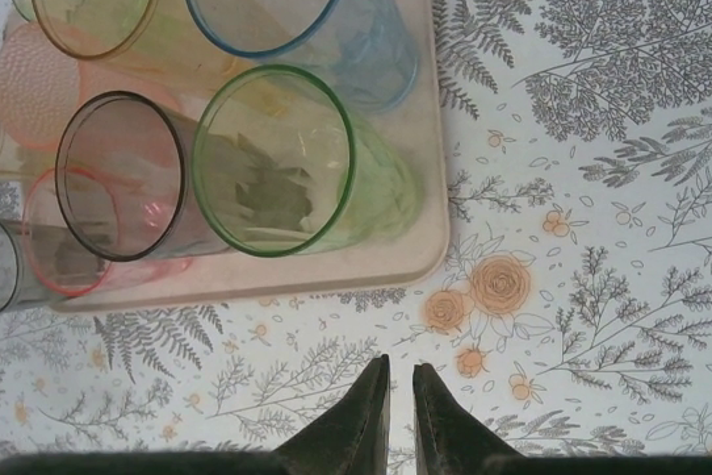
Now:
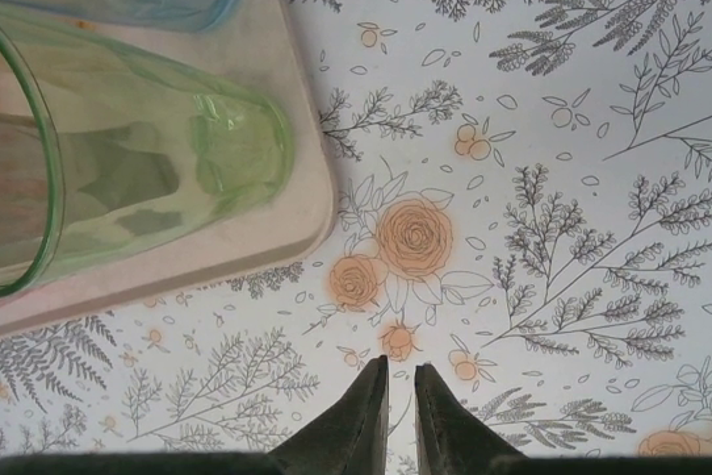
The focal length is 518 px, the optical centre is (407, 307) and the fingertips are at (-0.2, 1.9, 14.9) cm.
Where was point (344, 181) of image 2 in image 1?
[454, 235]
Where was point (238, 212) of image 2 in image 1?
[365, 243]
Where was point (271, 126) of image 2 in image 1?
[407, 186]
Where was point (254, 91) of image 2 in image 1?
[401, 159]
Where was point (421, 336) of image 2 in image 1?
[490, 359]
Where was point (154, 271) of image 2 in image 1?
[278, 277]
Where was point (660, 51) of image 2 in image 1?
[695, 187]
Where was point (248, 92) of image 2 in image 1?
[403, 160]
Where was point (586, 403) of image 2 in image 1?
[611, 429]
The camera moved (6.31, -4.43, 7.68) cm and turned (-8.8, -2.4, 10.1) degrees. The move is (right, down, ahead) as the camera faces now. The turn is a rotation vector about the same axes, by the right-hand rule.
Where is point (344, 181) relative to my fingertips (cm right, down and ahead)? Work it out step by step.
In image 1: (454, 235)
Lens distortion: small
Corrected for the turn = (454, 235) rotated by (8.8, 2.4, -10.1) degrees = (457, 142)
Shift in x = 457 - 344 = 113 px
Pixels from centre = 457 - 407 = 50 px
Depth = (focal length * move right - pixels from centre * move ahead) / shift = (518 * 6.31 - 50 * 7.68) / 113 = (3268.58 - 384) / 113 = 2884.58 / 113 = 25.5 cm
Right of the camera = (x - centre x) * depth / focal length = (344 - 407) * 25.5 / 518 = -3.1 cm
Down from the camera = (y - centre y) * depth / focal length = (181 - 307) * 25.5 / 518 = -6.2 cm
From the fingertips = (right, down, depth) - fingertips = (-3.1, -6.2, 25.5) - (-0.2, 1.9, 14.9) = (-2.9, -8.1, 10.6) cm
Would the fingertips close on that exact spot? no
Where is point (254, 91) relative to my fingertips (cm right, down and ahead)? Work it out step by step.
In image 1: (401, 159)
Lens distortion: small
Corrected for the turn = (401, 159) rotated by (8.8, 2.4, -10.1) degrees = (388, 70)
Shift in x = 388 - 254 = 134 px
Pixels from centre = 388 - 407 = -19 px
Depth = (focal length * move right - pixels from centre * move ahead) / shift = (518 * 6.31 - (-19) * 7.68) / 134 = (3268.58 - (-145.92)) / 134 = 3414.5 / 134 = 25.5 cm
Right of the camera = (x - centre x) * depth / focal length = (254 - 407) * 25.5 / 518 = -7.5 cm
Down from the camera = (y - centre y) * depth / focal length = (91 - 307) * 25.5 / 518 = -10.6 cm
From the fingertips = (right, down, depth) - fingertips = (-7.5, -10.6, 25.5) - (-0.2, 1.9, 14.9) = (-7.3, -12.5, 10.6) cm
Would the fingertips close on that exact spot? no
